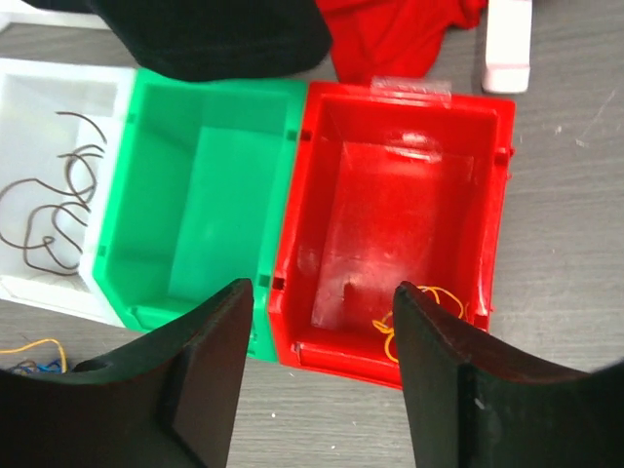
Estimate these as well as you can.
end effector approach offset of the white bin at (24,134): 7.5 in
remaining stroke from the fingertips to the green box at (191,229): 5.6 in
lateral correction for the green box: left
the white bin at (24,134) lateral side vs the fingertips: left
